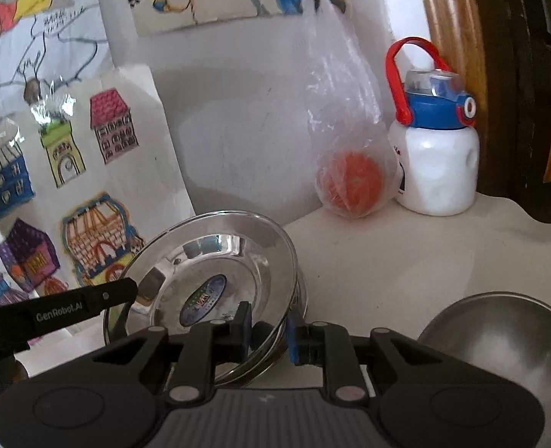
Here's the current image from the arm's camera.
The point at column 439, row 208 closer than 10 centimetres to the lens?
[A] Yes [B] No
B
Please report the distance between the lens and the point at column 149, row 196.
[A] 38 centimetres [B] 56 centimetres [C] 17 centimetres [D] 25 centimetres
D
What is the depth value of the point at column 387, row 375?
[A] 6 centimetres [B] 4 centimetres
A
Work out whether the point at column 252, row 63 or the point at column 253, row 235 is the more distant one.
[A] the point at column 253, row 235 [B] the point at column 252, row 63
B
Range to the point at column 455, row 178?
[A] 14 centimetres [B] 25 centimetres
B
Give the depth of the point at column 183, row 317 relative to the camera.
[A] 2 centimetres [B] 4 centimetres [C] 9 centimetres [D] 19 centimetres
D
